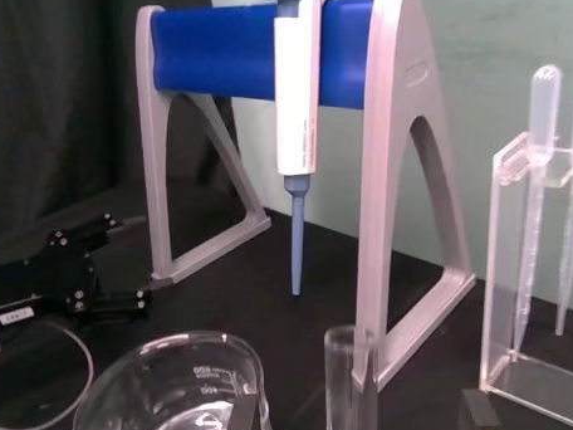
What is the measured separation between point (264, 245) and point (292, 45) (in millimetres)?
326

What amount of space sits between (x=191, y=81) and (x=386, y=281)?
0.832ft

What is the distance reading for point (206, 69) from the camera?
443mm

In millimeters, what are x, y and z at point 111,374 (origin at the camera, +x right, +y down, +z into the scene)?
(-95, 87, 270)

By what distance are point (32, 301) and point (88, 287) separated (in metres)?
0.039

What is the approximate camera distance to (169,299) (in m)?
0.541

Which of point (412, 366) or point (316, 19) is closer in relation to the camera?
point (316, 19)

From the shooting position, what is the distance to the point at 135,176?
35.61 inches

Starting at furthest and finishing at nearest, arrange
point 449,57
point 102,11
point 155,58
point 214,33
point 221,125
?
point 102,11 > point 449,57 > point 221,125 > point 155,58 > point 214,33

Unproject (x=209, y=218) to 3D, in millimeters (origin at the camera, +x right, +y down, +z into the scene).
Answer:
(-107, 5, 704)

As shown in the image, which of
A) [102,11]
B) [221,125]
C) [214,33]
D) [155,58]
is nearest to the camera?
[214,33]

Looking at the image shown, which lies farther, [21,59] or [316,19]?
[21,59]

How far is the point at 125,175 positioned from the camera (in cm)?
90.5

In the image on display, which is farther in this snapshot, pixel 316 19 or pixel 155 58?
pixel 155 58

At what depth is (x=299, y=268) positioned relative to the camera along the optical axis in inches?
15.33

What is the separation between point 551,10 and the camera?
1.980 ft

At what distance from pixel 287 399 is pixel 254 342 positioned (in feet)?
0.259

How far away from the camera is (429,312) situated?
437mm

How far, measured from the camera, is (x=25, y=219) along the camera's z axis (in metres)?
0.821

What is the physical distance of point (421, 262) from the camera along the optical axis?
1.745 feet

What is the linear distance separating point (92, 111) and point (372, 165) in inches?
24.80

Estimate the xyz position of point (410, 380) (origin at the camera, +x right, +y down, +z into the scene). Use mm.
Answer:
(99, 132, 381)

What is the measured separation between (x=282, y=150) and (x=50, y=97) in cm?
56.8
